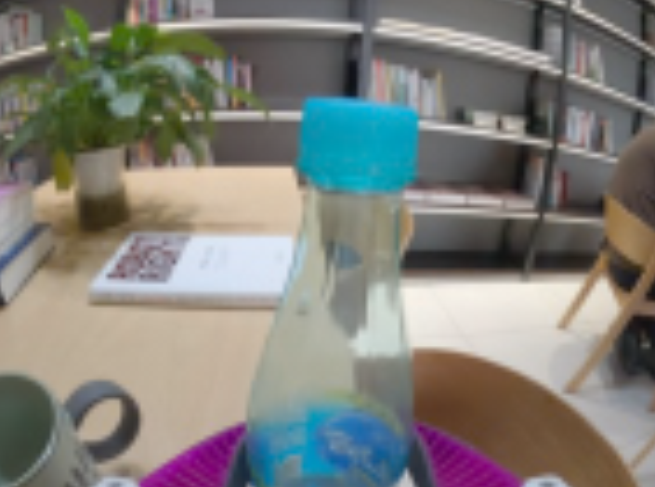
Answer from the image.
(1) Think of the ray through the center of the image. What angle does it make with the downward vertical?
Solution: Approx. 67°
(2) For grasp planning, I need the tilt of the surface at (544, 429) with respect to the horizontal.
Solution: Approx. 70°
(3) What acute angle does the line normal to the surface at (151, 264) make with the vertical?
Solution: Approx. 1°
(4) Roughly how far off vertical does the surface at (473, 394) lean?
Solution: Approx. 17°
